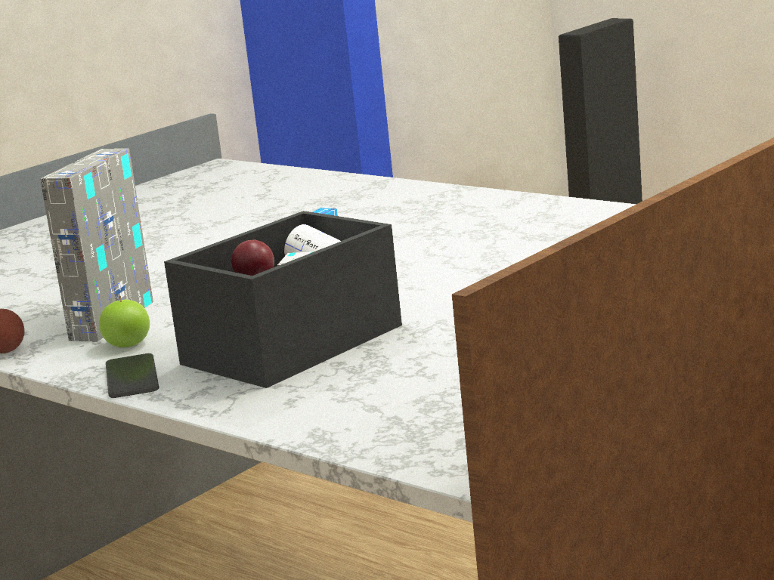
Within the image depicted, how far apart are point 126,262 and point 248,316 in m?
0.462

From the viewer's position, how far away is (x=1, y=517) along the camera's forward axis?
3408 millimetres

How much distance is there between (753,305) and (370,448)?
2.123ft

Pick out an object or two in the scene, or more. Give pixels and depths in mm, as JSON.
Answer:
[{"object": "phone", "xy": [131, 375], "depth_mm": 2339}]

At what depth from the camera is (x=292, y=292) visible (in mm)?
2265

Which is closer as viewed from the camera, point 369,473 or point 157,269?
point 369,473

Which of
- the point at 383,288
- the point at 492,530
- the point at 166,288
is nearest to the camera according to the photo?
the point at 492,530

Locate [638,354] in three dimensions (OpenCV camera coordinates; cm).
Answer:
(33.4, 8.6, 202.8)

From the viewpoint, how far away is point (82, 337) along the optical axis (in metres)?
2.540

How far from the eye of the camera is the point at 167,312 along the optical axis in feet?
8.677

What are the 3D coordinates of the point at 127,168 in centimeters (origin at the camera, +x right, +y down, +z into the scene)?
(-44.5, -20.9, 261.5)

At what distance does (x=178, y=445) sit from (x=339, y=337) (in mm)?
1532

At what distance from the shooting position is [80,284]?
250.6 cm

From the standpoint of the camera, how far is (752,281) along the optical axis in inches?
88.52

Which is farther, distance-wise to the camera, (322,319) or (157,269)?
(157,269)

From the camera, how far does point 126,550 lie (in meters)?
3.617

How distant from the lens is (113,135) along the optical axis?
16.294 feet

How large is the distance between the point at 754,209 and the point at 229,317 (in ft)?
2.582
